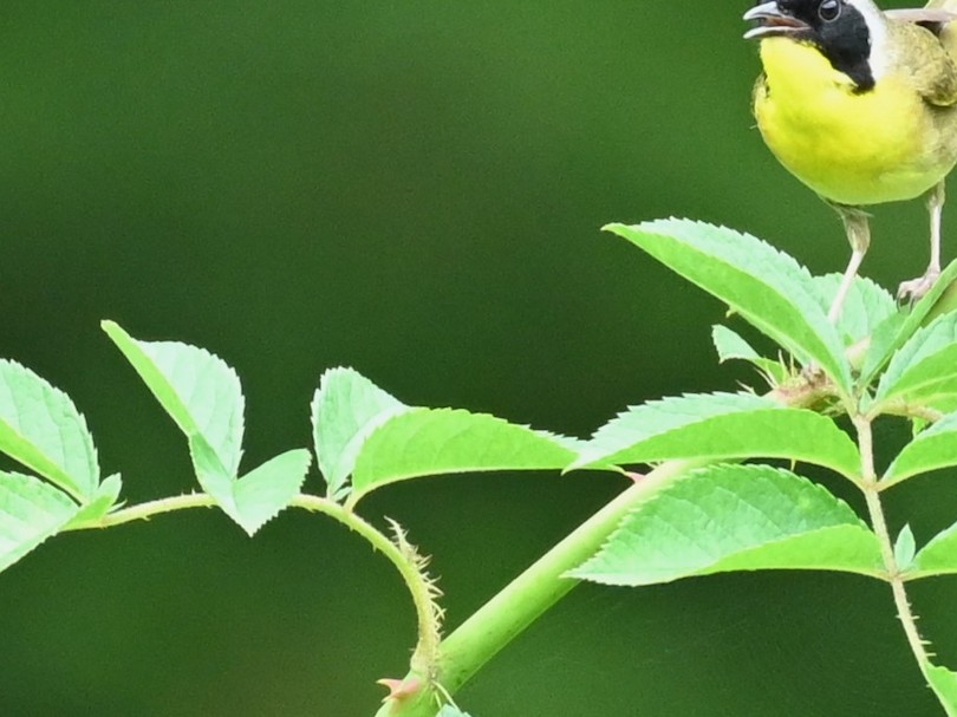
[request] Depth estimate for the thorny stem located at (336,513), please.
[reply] 655 mm
